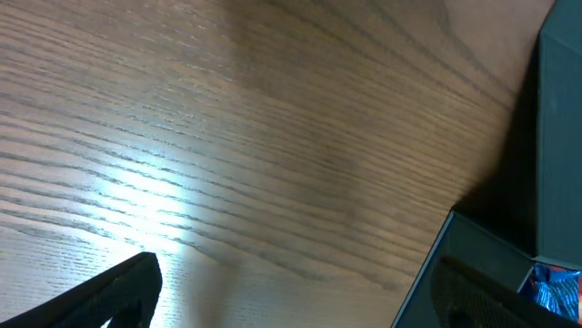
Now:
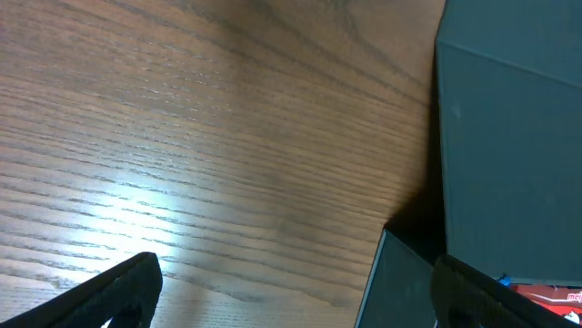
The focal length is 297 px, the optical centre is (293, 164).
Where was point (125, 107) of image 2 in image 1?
[225, 83]
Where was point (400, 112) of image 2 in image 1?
[476, 109]
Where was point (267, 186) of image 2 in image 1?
[343, 170]
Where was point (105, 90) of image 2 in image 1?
[208, 64]
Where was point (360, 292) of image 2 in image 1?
[412, 277]
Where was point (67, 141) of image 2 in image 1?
[167, 112]
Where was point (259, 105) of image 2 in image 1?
[348, 91]
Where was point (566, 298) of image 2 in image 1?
out of view
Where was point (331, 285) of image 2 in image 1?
[386, 269]
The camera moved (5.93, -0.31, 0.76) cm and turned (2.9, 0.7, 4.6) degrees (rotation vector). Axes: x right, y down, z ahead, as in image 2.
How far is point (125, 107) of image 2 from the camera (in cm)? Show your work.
Same point in image 1: (225, 83)
Lens distortion: small
Corrected for the turn = (225, 83) rotated by (-2.9, -0.7, -4.6) degrees = (216, 104)
Shift in x = 216 - 125 = 91 px
Pixels from centre = 216 - 293 = -77 px
Depth = (focal length × move right - pixels from centre × move ahead) / shift = (297 × 5.93 - (-77) × 0.76) / 91 = (1761.21 - (-58.52)) / 91 = 1819.73 / 91 = 20.0 cm
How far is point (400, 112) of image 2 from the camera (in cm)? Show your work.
Same point in image 1: (476, 109)
Lens distortion: small
Corrected for the turn = (476, 109) rotated by (-2.9, -0.7, -4.6) degrees = (465, 111)
Shift in x = 465 - 400 = 65 px
Pixels from centre = 465 - 293 = 172 px
Depth = (focal length × move right - pixels from centre × move ahead) / shift = (297 × 5.93 - 172 × 0.76) / 65 = (1761.21 - 130.72) / 65 = 1630.49 / 65 = 25.1 cm
